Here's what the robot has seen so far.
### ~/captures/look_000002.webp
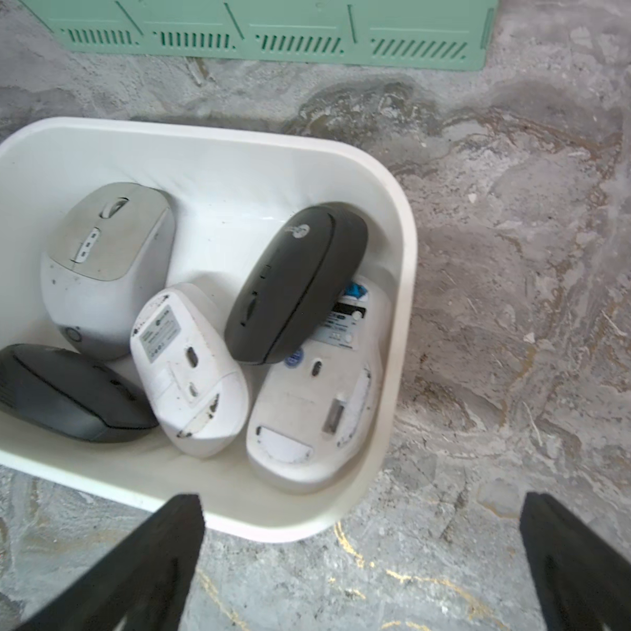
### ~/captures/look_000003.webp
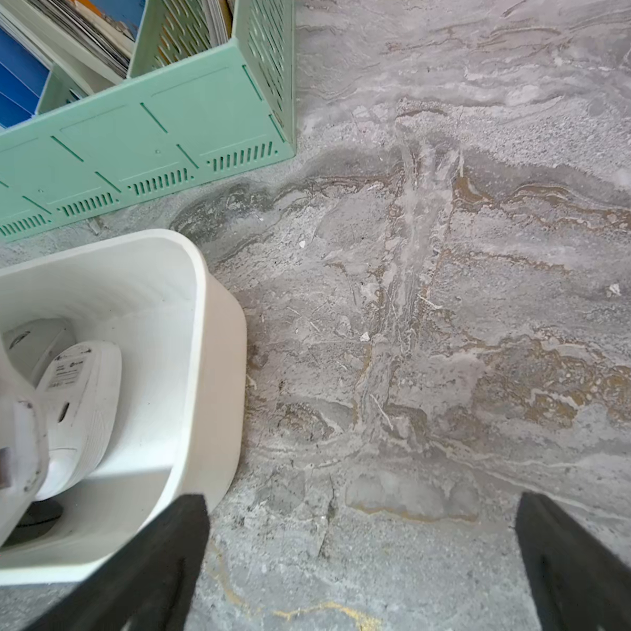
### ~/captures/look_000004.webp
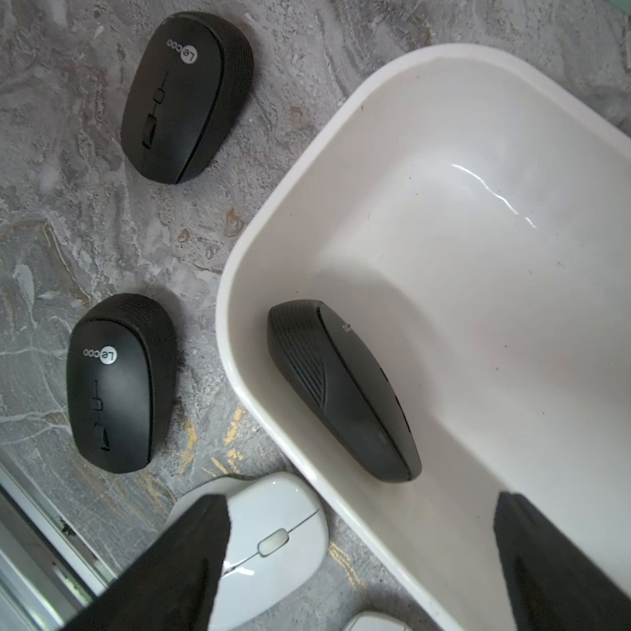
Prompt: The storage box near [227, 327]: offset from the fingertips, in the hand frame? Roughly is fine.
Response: Left by 6 cm; up by 2 cm; forward by 7 cm

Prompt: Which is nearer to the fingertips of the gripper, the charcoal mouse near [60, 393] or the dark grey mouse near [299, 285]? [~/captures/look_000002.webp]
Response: The dark grey mouse

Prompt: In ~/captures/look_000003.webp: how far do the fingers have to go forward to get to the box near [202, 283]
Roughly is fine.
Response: 11 cm

